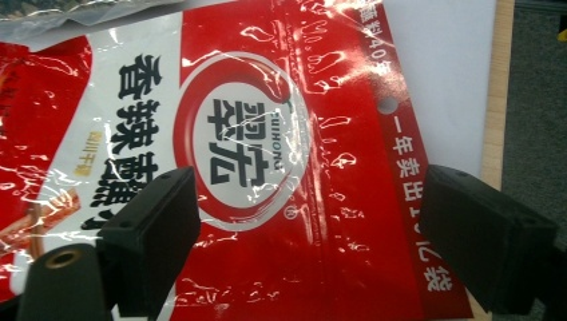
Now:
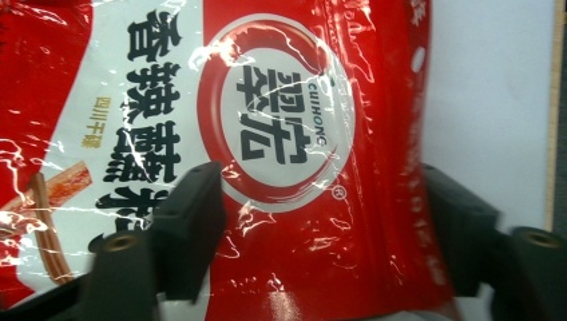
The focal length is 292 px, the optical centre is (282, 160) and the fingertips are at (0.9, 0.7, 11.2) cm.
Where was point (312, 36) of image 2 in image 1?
[275, 68]
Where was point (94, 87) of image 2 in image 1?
[88, 123]
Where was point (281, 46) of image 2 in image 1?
[248, 79]
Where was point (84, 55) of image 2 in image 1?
[82, 96]
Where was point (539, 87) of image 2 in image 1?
[475, 113]
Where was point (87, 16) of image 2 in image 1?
[86, 62]
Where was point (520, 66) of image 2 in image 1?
[460, 94]
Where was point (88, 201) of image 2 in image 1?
[76, 224]
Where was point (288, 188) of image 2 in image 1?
[248, 209]
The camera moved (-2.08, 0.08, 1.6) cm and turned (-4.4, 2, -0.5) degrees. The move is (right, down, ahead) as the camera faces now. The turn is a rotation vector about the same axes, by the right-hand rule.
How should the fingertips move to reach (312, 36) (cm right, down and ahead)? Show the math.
Match in image 1: (275, 68)
Lens distortion: small
Without the rotation = (275, 68) rotated by (4.4, -2, 0.5) degrees = (265, 42)
Shift in x = 265 − 312 = -47 px
Pixels from centre = 265 − 282 = -17 px
Depth = (focal length × move right − pixels from centre × move ahead) ÷ shift = (292 × (-2.08) − (-17) × 1.6) ÷ (-47) = (-607.36 − (-27.2)) ÷ (-47) = -580.16 ÷ (-47) = 12.3 cm
Right of the camera = (x − centre x) × depth ÷ focal length = (312 − 282) × 12.3 ÷ 292 = 1.3 cm
Down from the camera = (y − centre y) × depth ÷ focal length = (36 − 160) × 12.3 ÷ 292 = -5.2 cm
Offset = (right, down, depth) − fingertips = (1.3, -5.2, 12.3) − (0.9, 0.7, 11.2) = (0.4, -5.9, 1.1) cm
Would the fingertips close on that exact spot? no
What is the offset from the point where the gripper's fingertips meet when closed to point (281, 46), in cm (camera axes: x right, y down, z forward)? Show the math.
Match in image 1: (248, 79)
Lens distortion: small
Without the rotation = (248, 79) rotated by (4.4, -2, 0.5) degrees = (237, 53)
Shift in x = 237 − 281 = -44 px
Pixels from centre = 237 − 282 = -45 px
Depth = (focal length × move right − pixels from centre × move ahead) ÷ shift = (292 × (-2.08) − (-45) × 1.6) ÷ (-44) = (-607.36 − (-72)) ÷ (-44) = -535.36 ÷ (-44) = 12.2 cm
Right of the camera = (x − centre x) × depth ÷ focal length = (281 − 282) × 12.2 ÷ 292 = 0.0 cm
Down from the camera = (y − centre y) × depth ÷ focal length = (46 − 160) × 12.2 ÷ 292 = -4.8 cm
Offset = (right, down, depth) − fingertips = (0.0, -4.8, 12.2) − (0.9, 0.7, 11.2) = (-0.9, -5.5, 1.0) cm
Would the fingertips close on that exact spot? no
